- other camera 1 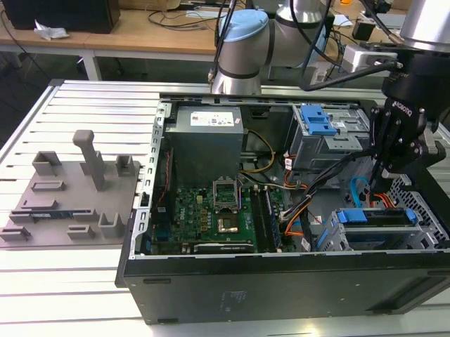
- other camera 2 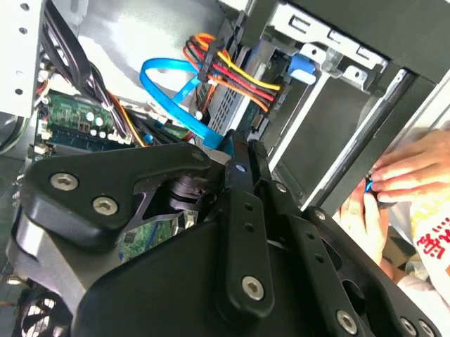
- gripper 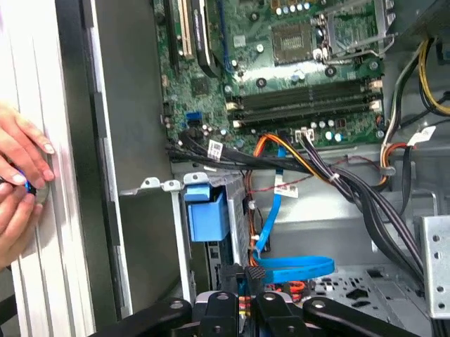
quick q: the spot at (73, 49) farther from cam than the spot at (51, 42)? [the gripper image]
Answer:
No.
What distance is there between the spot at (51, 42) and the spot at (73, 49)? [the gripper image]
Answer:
10.7in.
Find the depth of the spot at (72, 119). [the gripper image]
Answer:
7.5in.
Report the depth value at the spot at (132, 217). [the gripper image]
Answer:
9.7in.
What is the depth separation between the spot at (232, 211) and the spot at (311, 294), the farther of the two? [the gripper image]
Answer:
3.4in.
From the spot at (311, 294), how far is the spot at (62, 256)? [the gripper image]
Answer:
13.9in.
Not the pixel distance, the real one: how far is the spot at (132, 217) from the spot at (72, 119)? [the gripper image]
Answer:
3.9in.
